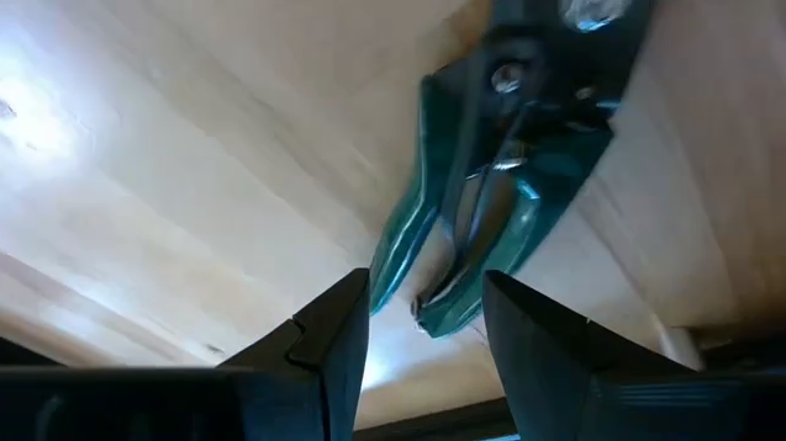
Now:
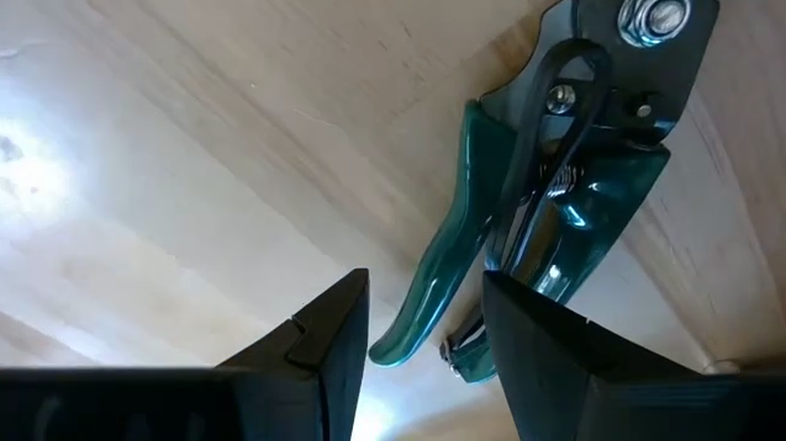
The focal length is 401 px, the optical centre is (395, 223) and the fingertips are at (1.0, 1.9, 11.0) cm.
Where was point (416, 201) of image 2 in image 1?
[380, 166]
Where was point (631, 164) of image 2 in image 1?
[576, 142]
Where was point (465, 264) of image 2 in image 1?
[423, 227]
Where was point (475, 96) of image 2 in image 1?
[431, 72]
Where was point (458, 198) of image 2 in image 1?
[416, 166]
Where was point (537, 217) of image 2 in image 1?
[490, 186]
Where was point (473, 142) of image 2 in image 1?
[428, 117]
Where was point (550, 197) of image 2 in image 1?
[503, 169]
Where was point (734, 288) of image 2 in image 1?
[684, 258]
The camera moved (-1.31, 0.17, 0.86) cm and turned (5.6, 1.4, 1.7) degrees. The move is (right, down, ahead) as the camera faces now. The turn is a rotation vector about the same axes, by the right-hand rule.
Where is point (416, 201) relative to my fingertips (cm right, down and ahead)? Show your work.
In image 1: (380, 166)
Lens distortion: small
With the camera's turn undone = (380, 166) rotated by (-5.6, -1.4, -1.7) degrees = (369, 206)
Disparity in x = 369 - 416 = -47 px
Pixels from centre = 369 - 395 = -26 px
Depth = (focal length * move right - pixels from centre * move ahead) / disparity = (401 * (-1.31) - (-26) * 0.86) / (-47) = (-525.31 - (-22.36)) / (-47) = -502.95 / (-47) = 10.7 cm
Right of the camera = (x - centre x) * depth / focal length = (416 - 395) * 10.7 / 401 = 0.6 cm
Down from the camera = (y - centre y) * depth / focal length = (201 - 223) * 10.7 / 401 = -0.6 cm
Offset = (right, down, depth) - fingertips = (0.6, -0.6, 10.7) - (1.0, 1.9, 11.0) = (-0.4, -2.5, -0.3) cm
Would closing now pinch that exact spot? no
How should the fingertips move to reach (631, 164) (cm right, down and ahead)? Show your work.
In image 1: (576, 142)
Lens distortion: small
With the camera's turn undone = (576, 142) rotated by (-5.6, -1.4, -1.7) degrees = (560, 178)
Disparity in x = 560 - 631 = -71 px
Pixels from centre = 560 - 395 = 165 px
Depth = (focal length * move right - pixels from centre * move ahead) / disparity = (401 * (-1.31) - 165 * 0.86) / (-71) = (-525.31 - 141.9) / (-71) = -667.21 / (-71) = 9.4 cm
Right of the camera = (x - centre x) * depth / focal length = (631 - 395) * 9.4 / 401 = 5.5 cm
Down from the camera = (y - centre y) * depth / focal length = (164 - 223) * 9.4 / 401 = -1.4 cm
Offset = (right, down, depth) - fingertips = (5.5, -1.4, 9.4) - (1.0, 1.9, 11.0) = (4.5, -3.3, -1.6) cm
Would closing now pinch that exact spot? no
